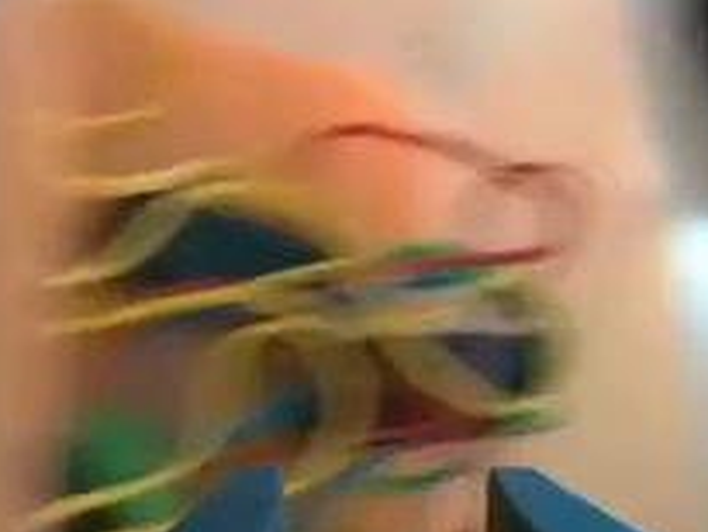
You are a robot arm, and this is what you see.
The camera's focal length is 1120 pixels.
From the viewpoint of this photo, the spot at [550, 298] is 23.6 cm away.
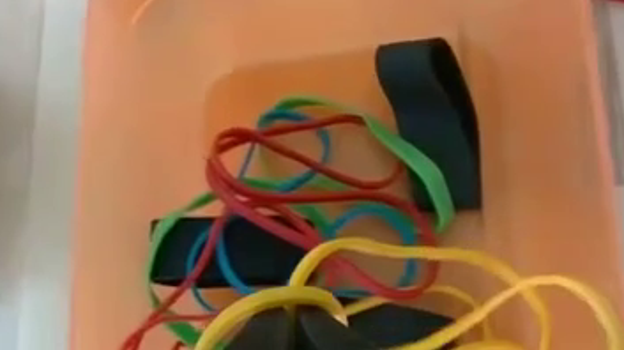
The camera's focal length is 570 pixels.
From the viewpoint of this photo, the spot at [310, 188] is 19.4 cm away.
